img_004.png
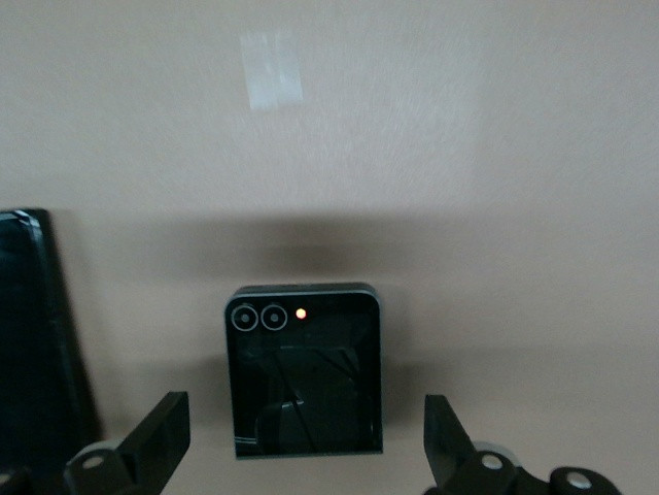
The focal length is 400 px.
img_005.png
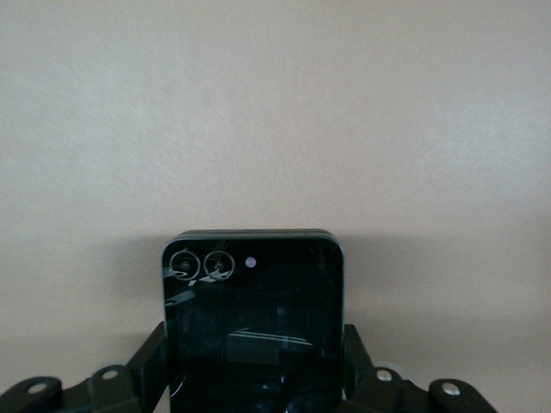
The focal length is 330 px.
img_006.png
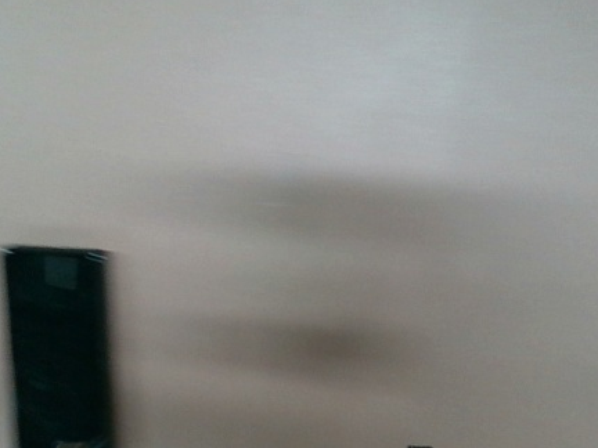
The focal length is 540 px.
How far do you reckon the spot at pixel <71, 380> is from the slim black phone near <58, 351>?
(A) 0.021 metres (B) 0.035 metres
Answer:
A
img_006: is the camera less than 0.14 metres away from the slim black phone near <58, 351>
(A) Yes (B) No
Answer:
B
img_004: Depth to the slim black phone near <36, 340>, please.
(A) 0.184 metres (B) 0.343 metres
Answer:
A
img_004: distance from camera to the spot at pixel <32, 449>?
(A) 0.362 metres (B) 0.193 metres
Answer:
B
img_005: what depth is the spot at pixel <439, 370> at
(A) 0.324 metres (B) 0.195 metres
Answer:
B
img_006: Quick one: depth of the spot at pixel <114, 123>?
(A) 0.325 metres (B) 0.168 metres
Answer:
A
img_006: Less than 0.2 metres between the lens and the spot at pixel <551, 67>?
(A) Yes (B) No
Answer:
B
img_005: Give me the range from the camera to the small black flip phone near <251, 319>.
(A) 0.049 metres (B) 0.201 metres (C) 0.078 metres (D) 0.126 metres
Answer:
D
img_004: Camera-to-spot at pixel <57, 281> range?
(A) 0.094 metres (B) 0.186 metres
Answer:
B
